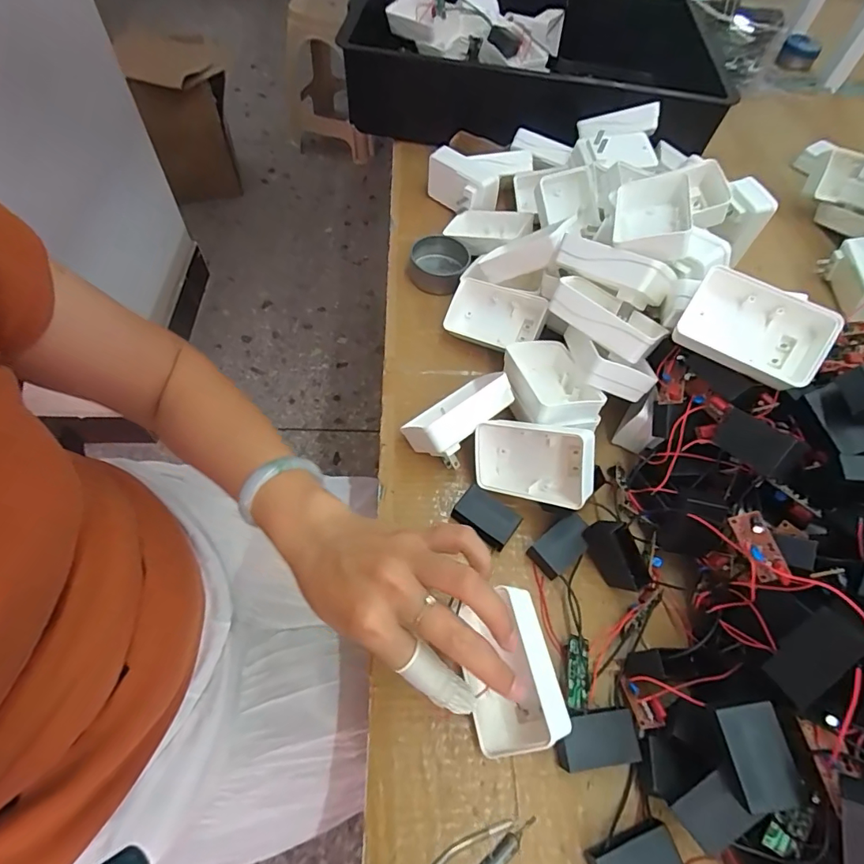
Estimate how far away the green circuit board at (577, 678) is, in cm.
32.2
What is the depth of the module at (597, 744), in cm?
30.3
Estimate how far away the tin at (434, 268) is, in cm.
51.7
